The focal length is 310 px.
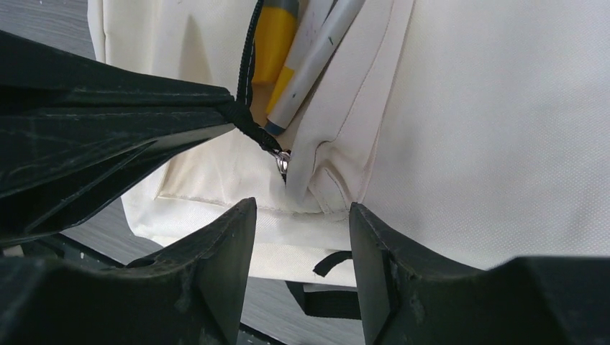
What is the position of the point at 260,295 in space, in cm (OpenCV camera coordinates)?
(-5.1, 13.2, 33.5)

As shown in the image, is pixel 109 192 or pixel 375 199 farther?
pixel 375 199

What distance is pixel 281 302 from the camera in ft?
1.075

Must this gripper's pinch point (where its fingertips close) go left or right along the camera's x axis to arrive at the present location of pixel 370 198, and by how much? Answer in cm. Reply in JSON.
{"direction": "right", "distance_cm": 4.2}

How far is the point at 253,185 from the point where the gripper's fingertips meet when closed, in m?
0.061

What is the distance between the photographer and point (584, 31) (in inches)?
6.00

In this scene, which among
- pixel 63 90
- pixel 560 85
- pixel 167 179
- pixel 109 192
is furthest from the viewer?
pixel 167 179

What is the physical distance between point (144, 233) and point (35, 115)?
0.201m

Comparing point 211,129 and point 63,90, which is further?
point 211,129

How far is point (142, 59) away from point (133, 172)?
151 mm

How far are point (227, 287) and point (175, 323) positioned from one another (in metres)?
0.036

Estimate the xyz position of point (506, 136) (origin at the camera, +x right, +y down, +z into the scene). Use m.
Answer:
(0.106, -0.019, 0.163)

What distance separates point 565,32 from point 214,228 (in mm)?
191

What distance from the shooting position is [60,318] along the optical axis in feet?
0.118

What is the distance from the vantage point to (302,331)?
0.327 metres

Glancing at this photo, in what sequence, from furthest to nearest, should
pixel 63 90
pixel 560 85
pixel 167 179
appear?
pixel 167 179, pixel 560 85, pixel 63 90

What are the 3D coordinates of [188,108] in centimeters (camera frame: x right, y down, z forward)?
(-4.2, -2.3, 11.0)

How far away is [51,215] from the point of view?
0.109 m

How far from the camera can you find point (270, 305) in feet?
1.094

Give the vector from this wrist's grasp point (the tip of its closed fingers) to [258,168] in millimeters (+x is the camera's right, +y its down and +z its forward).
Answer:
(-27, -20, 48)

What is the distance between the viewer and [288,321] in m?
0.330

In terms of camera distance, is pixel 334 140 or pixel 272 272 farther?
pixel 272 272

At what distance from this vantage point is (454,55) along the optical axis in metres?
0.170

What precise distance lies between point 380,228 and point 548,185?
10.4cm

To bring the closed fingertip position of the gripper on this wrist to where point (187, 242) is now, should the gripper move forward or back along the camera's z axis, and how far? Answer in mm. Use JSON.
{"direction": "back", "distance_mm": 56}

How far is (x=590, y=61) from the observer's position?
0.152 metres

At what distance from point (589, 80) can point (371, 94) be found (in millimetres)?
106
